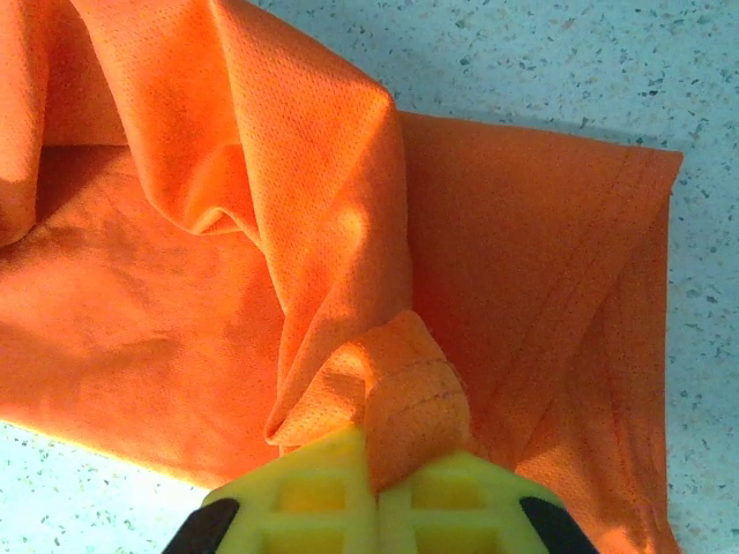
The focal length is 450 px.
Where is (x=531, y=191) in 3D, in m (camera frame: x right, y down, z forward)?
(0.063, -0.035, 0.176)

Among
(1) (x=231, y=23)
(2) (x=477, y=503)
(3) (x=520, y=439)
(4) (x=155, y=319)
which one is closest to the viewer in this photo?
(2) (x=477, y=503)

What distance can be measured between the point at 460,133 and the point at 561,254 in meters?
0.063

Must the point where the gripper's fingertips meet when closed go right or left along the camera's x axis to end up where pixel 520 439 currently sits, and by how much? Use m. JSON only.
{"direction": "right", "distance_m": 0.052}

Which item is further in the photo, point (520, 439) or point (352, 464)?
point (520, 439)

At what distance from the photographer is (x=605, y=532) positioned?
0.154 m

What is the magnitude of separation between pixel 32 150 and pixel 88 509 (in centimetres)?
15.7

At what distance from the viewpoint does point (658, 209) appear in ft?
0.552

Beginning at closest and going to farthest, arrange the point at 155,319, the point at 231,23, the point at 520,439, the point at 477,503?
1. the point at 477,503
2. the point at 231,23
3. the point at 520,439
4. the point at 155,319

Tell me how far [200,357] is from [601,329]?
0.516ft

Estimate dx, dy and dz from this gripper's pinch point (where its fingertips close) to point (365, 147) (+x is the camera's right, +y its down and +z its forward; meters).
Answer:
(-0.003, -0.076, 0.046)

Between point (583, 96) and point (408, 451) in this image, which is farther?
point (583, 96)

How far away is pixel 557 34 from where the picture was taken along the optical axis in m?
0.184

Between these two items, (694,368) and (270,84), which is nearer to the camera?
(270,84)

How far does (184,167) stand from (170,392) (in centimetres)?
9.1

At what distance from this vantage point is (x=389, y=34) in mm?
198

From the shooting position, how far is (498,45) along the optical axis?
0.188m

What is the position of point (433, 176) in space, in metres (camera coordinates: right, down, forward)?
(0.025, -0.043, 0.183)

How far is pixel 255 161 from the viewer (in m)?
0.138

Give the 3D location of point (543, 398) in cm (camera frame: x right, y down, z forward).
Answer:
(6.2, 4.2, 16.2)

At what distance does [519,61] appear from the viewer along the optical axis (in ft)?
0.610

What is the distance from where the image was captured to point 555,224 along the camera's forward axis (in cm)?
17.3

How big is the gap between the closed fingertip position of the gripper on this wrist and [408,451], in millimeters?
21

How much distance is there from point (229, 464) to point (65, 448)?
89 mm

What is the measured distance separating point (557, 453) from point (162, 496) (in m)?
0.164

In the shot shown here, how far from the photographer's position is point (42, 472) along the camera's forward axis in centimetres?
20.7

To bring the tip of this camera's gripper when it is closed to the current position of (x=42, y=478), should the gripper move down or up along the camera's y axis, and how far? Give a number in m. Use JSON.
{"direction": "down", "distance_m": 0.057}
